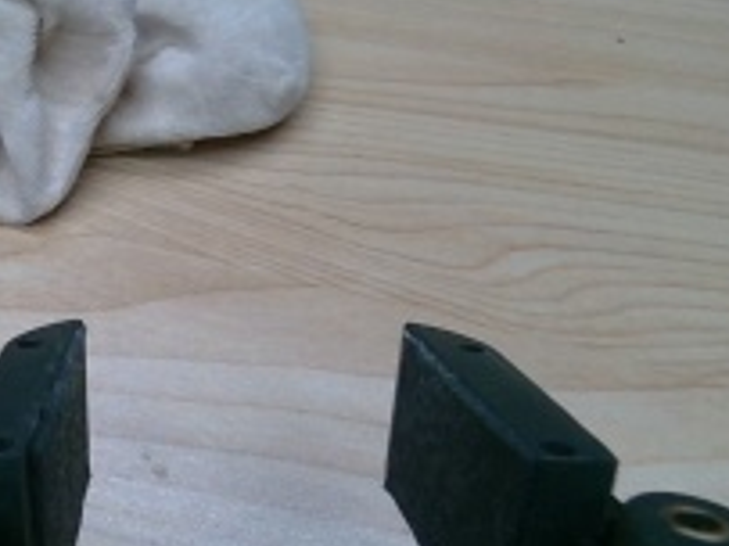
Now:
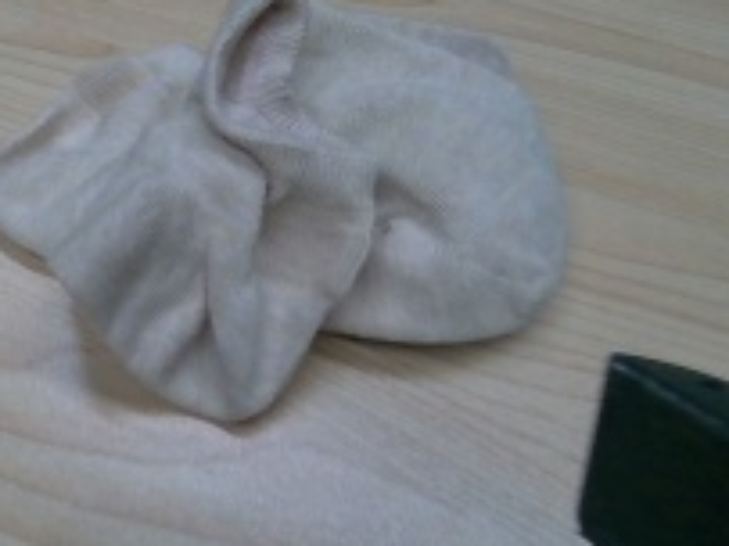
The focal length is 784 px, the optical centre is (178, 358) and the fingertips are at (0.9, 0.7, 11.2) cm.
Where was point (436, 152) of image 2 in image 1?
out of view
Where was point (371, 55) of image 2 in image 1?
out of view
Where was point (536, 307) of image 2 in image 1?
[286, 104]
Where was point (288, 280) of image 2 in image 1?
[70, 104]
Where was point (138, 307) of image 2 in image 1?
out of view
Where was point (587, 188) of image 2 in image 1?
[337, 36]
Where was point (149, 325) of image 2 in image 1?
out of view
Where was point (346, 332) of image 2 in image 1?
[126, 143]
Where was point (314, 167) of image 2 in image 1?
out of view
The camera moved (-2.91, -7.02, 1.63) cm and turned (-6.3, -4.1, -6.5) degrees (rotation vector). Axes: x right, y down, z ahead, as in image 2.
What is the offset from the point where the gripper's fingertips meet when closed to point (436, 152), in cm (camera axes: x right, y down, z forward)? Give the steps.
Same point in image 1: out of view, so can't triangulate
Depth ≈ 17.3 cm
Right of the camera = (x - centre x) · depth / focal length = (436 - 178) · 17.3 / 784 = 5.7 cm
Down from the camera = (y - centre y) · depth / focal length = (152 - 358) · 17.3 / 784 = -4.5 cm
Offset = (right, down, depth) - fingertips = (5.7, -4.5, 17.3) - (0.9, 0.7, 11.2) = (4.8, -5.2, 6.1) cm
Between the fingers? no
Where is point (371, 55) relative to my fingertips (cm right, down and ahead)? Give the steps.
Same point in image 1: out of view, so can't triangulate
Depth ≈ 19.2 cm
Right of the camera = (x - centre x) · depth / focal length = (371 - 178) · 19.2 / 784 = 4.7 cm
Down from the camera = (y - centre y) · depth / focal length = (55 - 358) · 19.2 / 784 = -7.4 cm
Offset = (right, down, depth) - fingertips = (4.7, -7.4, 19.2) - (0.9, 0.7, 11.2) = (3.8, -8.1, 8.0) cm
Between the fingers? no
